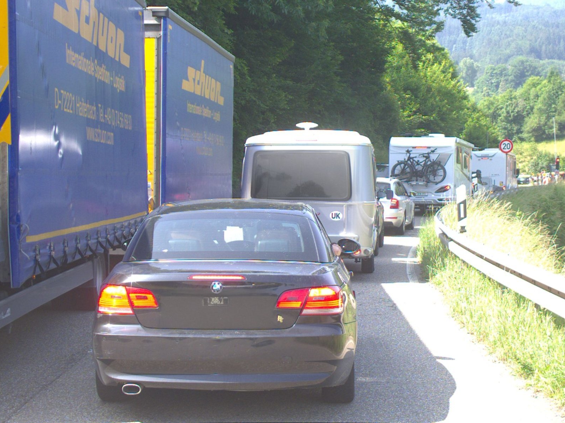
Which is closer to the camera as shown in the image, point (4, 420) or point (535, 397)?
point (4, 420)

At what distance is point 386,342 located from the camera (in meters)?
11.3

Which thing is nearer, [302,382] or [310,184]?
[302,382]

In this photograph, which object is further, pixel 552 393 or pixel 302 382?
pixel 552 393

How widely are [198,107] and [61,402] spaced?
1180cm

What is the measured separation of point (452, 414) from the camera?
7.98 meters

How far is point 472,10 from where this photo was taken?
74.3 metres

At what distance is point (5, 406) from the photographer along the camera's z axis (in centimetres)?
812

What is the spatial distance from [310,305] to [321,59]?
47.3 m

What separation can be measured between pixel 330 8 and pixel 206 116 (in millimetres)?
24250

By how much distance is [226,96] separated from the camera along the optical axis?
75.7 feet

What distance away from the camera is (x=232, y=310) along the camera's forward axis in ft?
24.0

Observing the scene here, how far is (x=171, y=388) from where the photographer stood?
286 inches

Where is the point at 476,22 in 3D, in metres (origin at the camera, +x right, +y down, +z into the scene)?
(11.76, -11.40, 73.14)

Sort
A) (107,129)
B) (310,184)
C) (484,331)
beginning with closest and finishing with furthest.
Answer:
(484,331) → (107,129) → (310,184)

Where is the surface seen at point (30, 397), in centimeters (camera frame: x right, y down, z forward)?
(-179, 132, 860)

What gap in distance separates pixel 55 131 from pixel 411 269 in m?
10.6

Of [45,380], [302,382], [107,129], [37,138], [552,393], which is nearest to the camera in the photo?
[302,382]

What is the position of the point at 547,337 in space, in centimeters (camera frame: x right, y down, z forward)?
(210, 99, 961)

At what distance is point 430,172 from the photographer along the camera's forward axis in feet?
134

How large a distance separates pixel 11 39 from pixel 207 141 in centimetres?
1136

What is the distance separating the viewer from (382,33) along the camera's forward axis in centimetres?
6100

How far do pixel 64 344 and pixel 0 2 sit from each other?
10.9 ft
